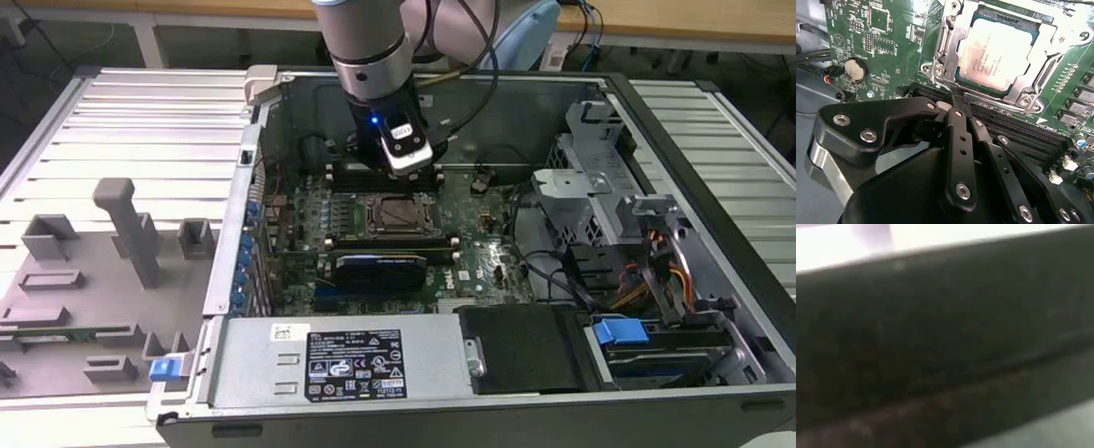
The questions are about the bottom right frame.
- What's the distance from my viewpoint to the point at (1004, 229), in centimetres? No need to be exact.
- I'd estimate 25 centimetres.
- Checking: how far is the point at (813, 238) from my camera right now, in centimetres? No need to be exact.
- Looks like 20 centimetres.
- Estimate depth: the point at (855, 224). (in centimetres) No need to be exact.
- The depth is 21 centimetres.
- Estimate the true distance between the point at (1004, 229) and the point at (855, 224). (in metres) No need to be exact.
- roughly 0.11 metres
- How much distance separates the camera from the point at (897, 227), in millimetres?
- Looks like 219 millimetres.
